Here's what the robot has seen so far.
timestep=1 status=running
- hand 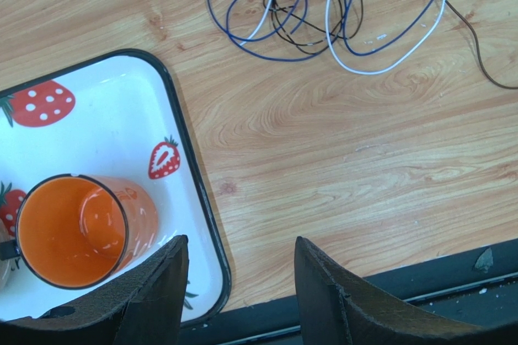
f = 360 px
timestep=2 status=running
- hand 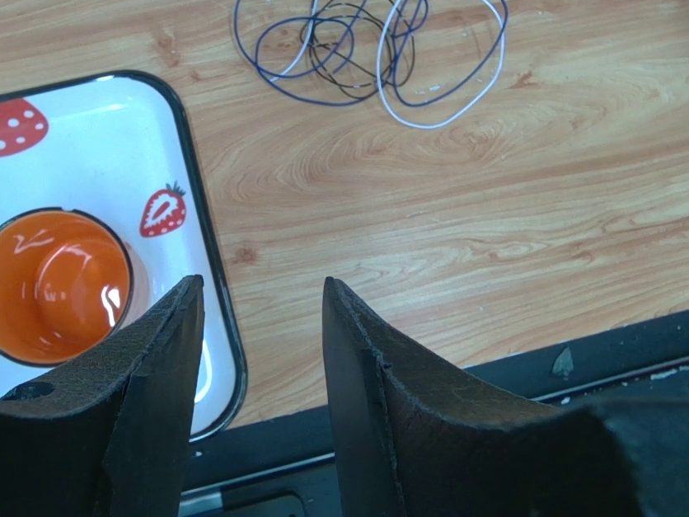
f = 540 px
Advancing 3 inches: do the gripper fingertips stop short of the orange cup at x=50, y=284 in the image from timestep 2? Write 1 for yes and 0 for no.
1
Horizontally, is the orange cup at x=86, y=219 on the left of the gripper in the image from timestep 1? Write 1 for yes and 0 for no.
1
